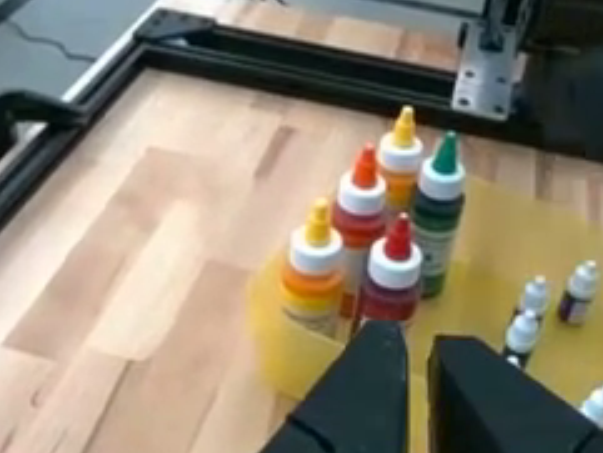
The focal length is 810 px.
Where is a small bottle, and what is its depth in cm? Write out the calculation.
Position in the image: (309, 276)
Edges: (311, 208), (311, 329)
Size in the image = 329 - 208 = 121 px
Physical size ≈ 6.7 cm
Distance from the camera = focal length · physical size / size in the image = 810 · 6.7 / 121 = 44.9 cm
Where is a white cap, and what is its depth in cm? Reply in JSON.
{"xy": [526, 324], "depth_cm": 48.7}
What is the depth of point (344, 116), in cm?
71.4
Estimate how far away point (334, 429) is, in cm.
7.3
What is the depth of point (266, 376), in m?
0.47
